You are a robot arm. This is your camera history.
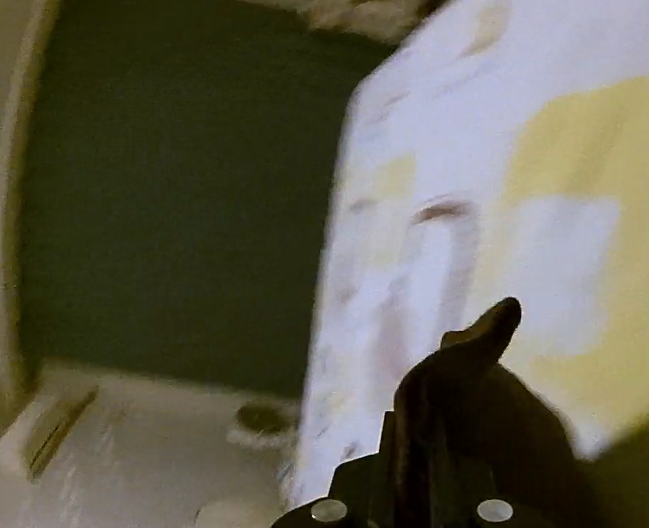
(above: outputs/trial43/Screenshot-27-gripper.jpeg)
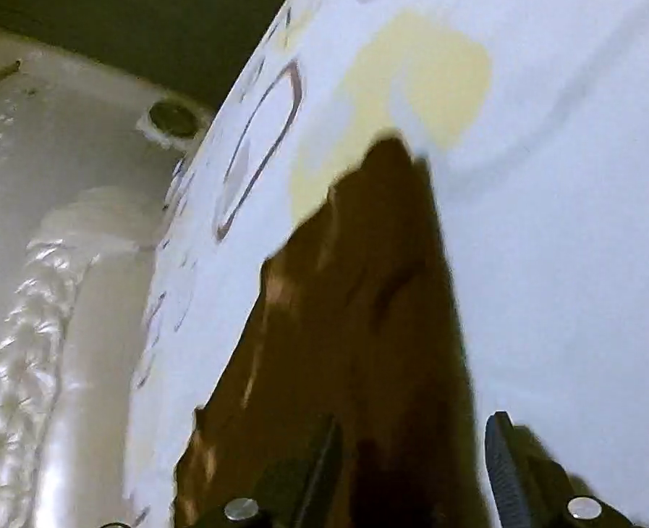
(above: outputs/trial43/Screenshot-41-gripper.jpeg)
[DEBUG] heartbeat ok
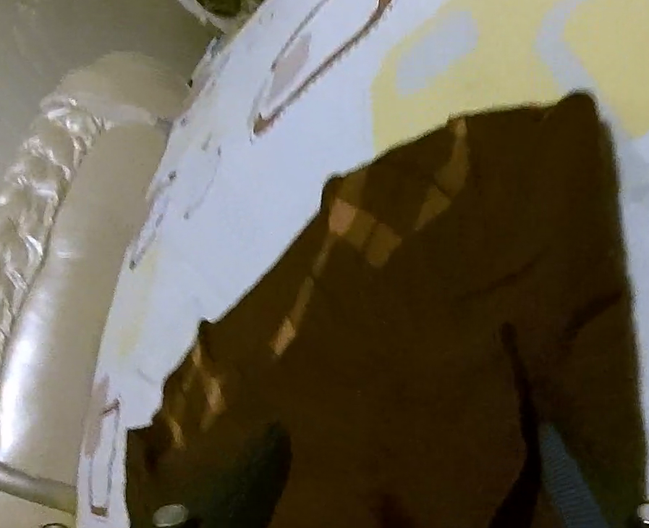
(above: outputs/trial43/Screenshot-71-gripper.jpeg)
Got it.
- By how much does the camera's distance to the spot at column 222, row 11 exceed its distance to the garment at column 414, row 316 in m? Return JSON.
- {"value_m": 2.01}
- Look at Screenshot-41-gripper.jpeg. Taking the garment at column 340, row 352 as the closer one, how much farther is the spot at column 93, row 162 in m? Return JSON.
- {"value_m": 2.04}
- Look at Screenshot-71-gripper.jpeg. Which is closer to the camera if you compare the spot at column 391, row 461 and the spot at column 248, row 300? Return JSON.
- {"value": "spot at column 391, row 461"}
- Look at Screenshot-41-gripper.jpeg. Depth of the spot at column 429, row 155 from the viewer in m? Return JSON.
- {"value_m": 0.20}
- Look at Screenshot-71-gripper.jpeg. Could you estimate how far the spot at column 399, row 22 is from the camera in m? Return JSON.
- {"value_m": 0.32}
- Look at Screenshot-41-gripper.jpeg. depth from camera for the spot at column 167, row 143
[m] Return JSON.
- {"value_m": 2.47}
